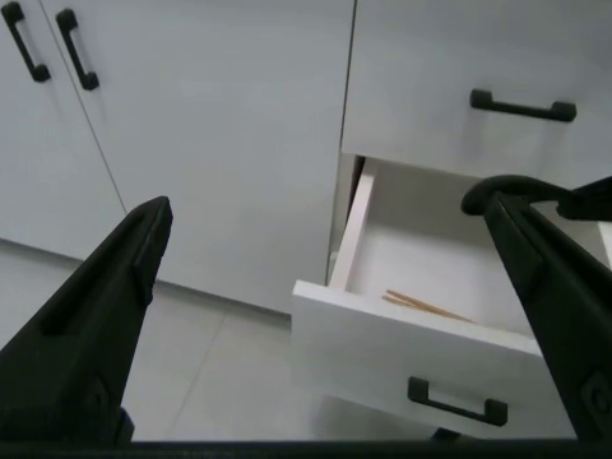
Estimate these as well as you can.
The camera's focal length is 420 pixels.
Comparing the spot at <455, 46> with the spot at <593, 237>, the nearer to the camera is the spot at <455, 46>.
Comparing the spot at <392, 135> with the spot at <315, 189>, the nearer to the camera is the spot at <392, 135>.
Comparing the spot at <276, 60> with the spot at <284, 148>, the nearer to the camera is the spot at <276, 60>.
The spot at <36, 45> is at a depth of 0.55 m.
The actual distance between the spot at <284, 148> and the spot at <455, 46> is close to 0.24 m.
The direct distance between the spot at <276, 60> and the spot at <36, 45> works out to 0.33 m.
